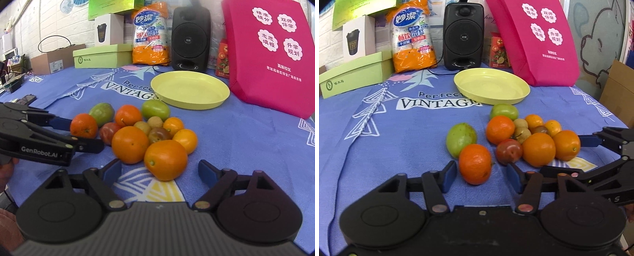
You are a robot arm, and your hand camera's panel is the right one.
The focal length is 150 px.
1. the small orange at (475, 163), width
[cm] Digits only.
3.2
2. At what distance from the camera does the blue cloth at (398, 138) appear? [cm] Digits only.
18.6
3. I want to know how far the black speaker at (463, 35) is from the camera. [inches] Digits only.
14.7
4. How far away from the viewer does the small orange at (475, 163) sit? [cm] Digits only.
13.2
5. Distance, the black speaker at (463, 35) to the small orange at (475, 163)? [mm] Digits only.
398
